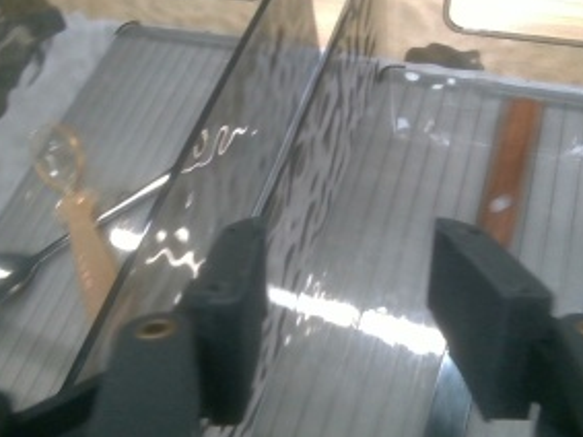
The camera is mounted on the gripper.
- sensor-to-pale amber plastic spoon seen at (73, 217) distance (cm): 24.1
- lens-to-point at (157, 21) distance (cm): 30.6
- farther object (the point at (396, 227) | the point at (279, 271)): point at (396, 227)
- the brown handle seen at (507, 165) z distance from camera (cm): 21.7
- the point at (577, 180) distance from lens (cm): 20.7
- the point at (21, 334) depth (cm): 22.8
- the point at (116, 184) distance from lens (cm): 25.8
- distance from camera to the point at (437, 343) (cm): 18.9
